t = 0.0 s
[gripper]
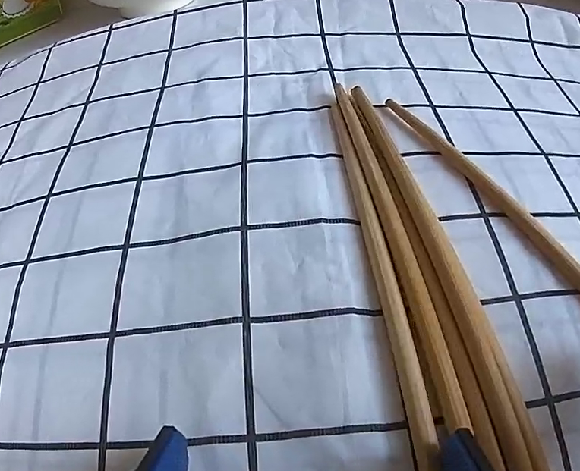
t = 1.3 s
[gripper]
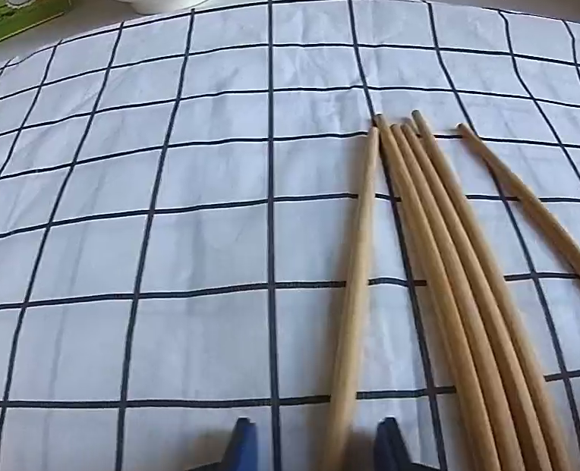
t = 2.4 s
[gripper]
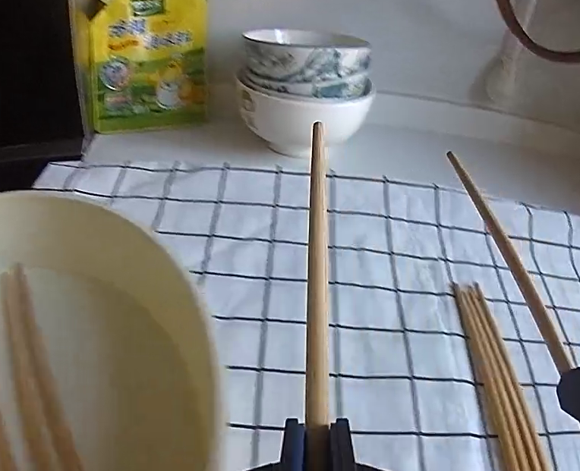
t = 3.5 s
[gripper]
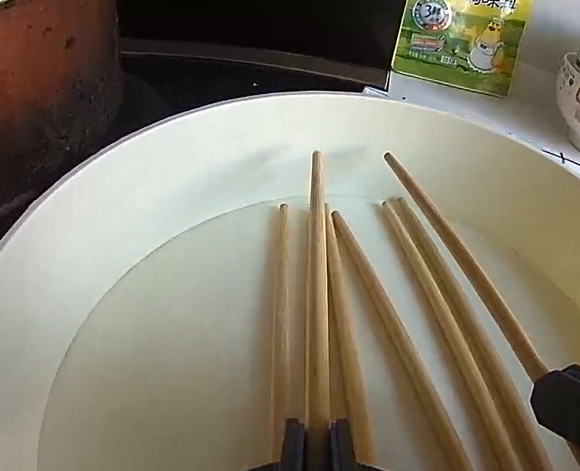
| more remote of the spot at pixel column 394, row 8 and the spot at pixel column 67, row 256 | The spot at pixel column 394, row 8 |
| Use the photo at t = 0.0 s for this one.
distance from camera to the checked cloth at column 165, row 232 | 6.9 inches |
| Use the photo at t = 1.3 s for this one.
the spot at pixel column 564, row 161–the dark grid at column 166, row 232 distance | 7.1 inches |
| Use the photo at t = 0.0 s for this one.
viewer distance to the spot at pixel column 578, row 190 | 7.2 inches |
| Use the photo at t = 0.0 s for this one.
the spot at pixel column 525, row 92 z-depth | 9.3 inches |
